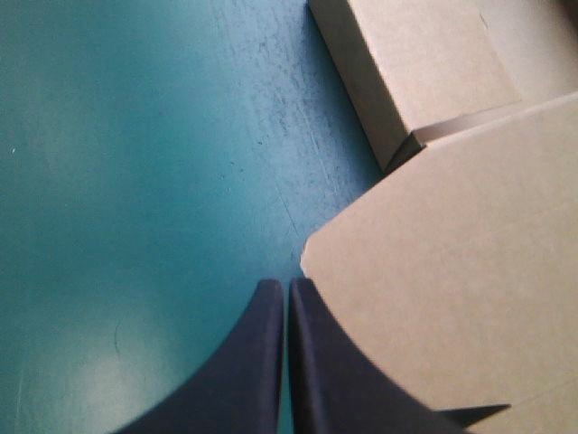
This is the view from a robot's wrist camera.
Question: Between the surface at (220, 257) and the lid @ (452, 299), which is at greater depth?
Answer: surface at (220, 257)

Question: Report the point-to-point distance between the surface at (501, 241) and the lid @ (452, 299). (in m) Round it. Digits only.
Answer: 0.05

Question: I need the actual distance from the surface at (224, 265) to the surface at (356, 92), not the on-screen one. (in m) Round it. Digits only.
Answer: 0.18

